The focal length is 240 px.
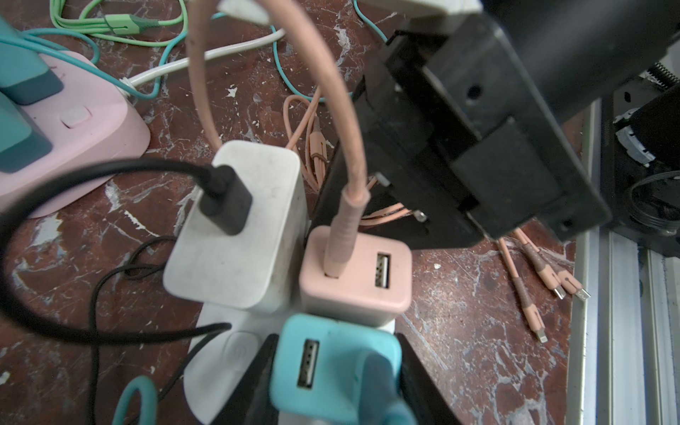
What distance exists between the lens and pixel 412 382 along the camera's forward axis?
6.8 centimetres

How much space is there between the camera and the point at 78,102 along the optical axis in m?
0.16

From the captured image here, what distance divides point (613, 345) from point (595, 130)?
188 mm

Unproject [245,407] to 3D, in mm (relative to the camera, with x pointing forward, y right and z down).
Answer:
(61, -24, 47)

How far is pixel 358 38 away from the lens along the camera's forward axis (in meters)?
0.26

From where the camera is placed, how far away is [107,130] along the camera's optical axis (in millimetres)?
154

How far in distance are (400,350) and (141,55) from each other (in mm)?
307

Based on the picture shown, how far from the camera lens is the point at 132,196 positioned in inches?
6.65

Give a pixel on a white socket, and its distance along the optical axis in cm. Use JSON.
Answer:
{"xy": [221, 353], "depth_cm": 12.6}

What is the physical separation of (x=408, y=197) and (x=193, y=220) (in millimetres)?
74

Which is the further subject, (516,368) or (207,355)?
(516,368)

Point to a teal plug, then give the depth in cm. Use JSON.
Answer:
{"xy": [331, 368], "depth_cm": 7.2}

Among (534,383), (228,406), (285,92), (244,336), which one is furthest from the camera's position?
(285,92)

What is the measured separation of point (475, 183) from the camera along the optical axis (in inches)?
2.37

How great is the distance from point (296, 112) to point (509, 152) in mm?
189

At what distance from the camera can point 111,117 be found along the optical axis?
6.19 inches

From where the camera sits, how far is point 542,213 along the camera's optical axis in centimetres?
6.3

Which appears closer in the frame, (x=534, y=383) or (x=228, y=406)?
(x=228, y=406)

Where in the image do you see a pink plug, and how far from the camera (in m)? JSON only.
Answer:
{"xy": [356, 279], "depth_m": 0.082}

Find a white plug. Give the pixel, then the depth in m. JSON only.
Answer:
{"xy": [240, 238], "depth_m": 0.077}

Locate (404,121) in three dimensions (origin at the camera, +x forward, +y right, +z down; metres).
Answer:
(0.070, 0.019, -0.024)
